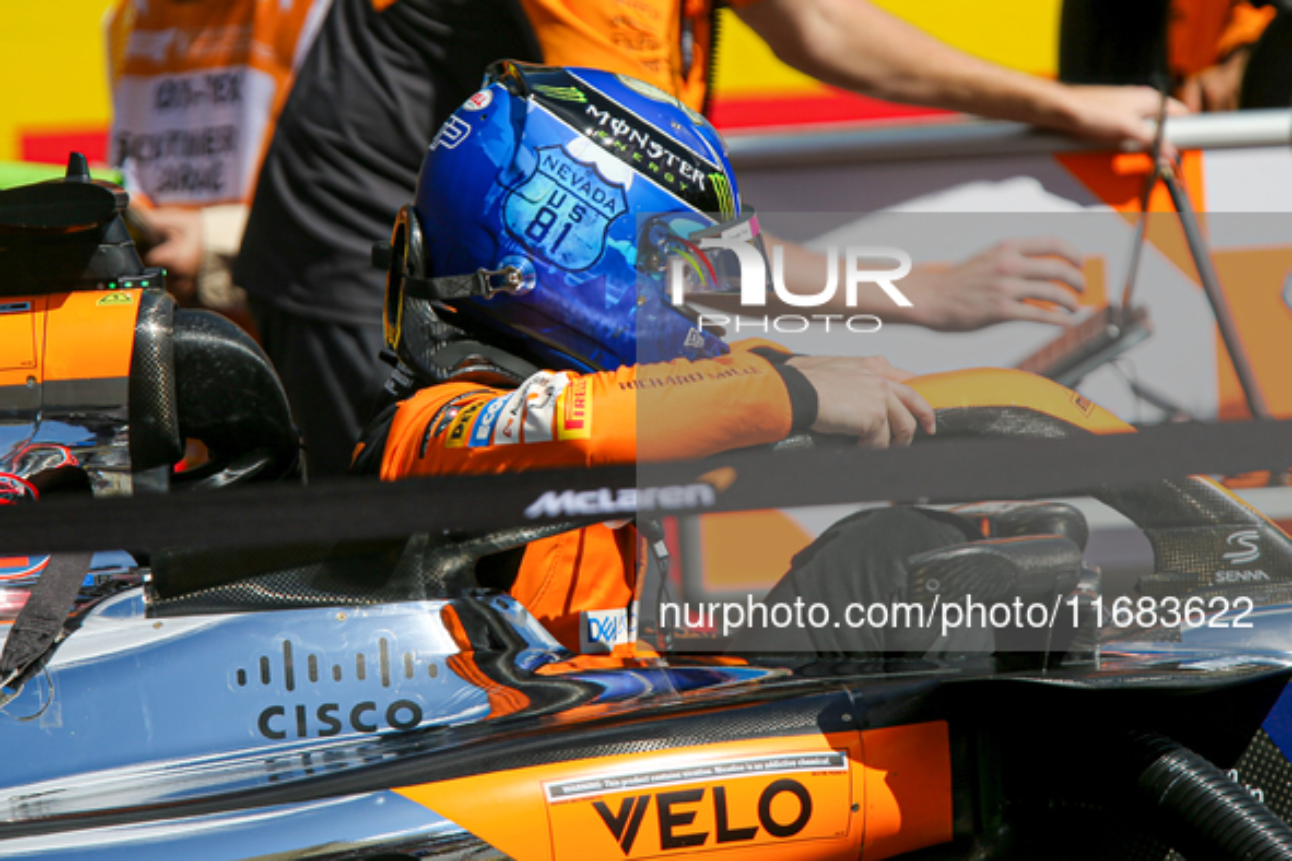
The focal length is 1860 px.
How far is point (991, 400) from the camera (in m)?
1.40
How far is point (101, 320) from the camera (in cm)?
154.8
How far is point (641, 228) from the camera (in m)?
1.60
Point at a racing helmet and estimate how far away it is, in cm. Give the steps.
Pixel: (565, 223)
Endpoints: (377, 258), (740, 197)
Span in the image = √((740 − 377)² + (258 − 197)²) = 368 px
True span ≈ 32.0 cm
Distance = focal length × true span ÷ span in the image = 1860 × 32.0 ÷ 368 = 161.7 cm
